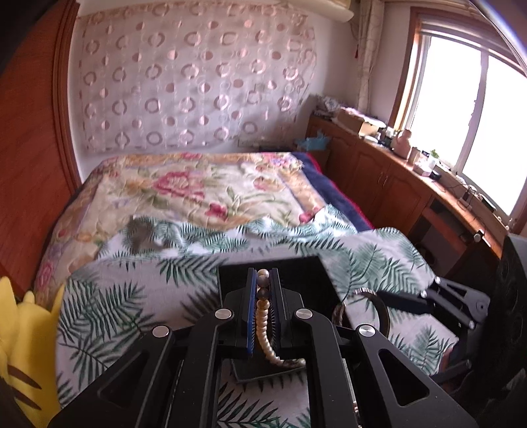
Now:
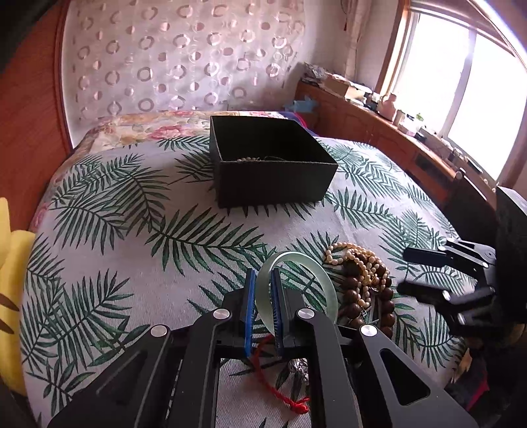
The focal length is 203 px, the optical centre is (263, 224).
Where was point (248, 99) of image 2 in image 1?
[259, 134]
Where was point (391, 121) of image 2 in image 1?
[406, 159]
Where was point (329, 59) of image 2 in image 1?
[341, 89]
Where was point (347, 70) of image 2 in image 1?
[360, 101]
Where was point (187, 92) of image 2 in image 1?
[196, 126]
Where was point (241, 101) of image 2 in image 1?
[252, 136]
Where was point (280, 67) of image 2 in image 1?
[291, 101]
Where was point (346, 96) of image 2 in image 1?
[360, 133]
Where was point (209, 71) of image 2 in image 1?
[219, 105]
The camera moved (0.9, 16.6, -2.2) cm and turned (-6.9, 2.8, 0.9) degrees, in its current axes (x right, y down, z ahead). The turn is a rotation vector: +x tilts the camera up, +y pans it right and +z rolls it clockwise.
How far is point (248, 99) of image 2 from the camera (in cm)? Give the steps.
Match in image 1: (259, 134)
Lens distortion: too large to triangulate
Depth ≈ 182.4 cm
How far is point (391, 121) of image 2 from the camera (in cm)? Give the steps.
Match in image 1: (406, 159)
Lens distortion: too large to triangulate
Depth ≈ 127.4 cm
